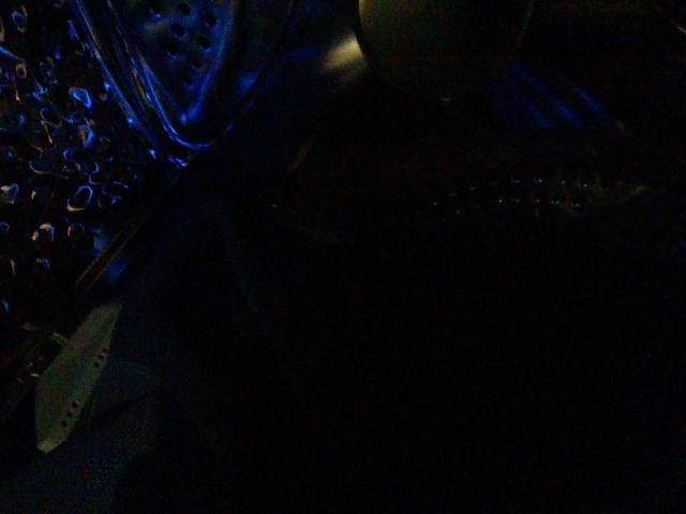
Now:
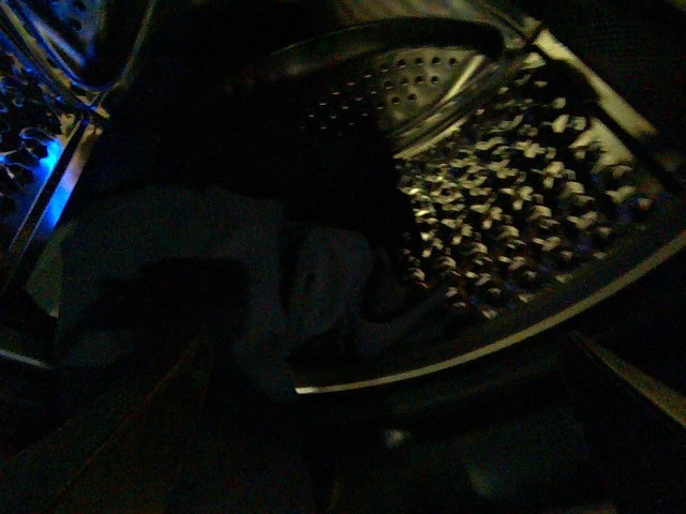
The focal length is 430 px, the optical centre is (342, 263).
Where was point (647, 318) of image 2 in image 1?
out of view
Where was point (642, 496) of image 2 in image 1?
on the gripper
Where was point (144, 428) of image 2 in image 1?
on the gripper
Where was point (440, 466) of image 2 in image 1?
out of view
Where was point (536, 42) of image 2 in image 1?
out of view
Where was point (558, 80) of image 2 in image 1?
out of view
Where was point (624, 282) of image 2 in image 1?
out of view
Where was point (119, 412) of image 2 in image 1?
on the gripper
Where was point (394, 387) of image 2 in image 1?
out of view
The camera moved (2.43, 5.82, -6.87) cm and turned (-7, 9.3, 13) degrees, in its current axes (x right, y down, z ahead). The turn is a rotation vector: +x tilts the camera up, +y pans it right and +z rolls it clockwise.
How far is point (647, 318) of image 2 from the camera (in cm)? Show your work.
Same point in image 1: out of view, so can't triangulate
Estimated depth ≈ 18.3 cm
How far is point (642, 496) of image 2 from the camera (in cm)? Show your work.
Same point in image 1: it moves with the camera, so can't triangulate
Estimated depth ≈ 7.6 cm
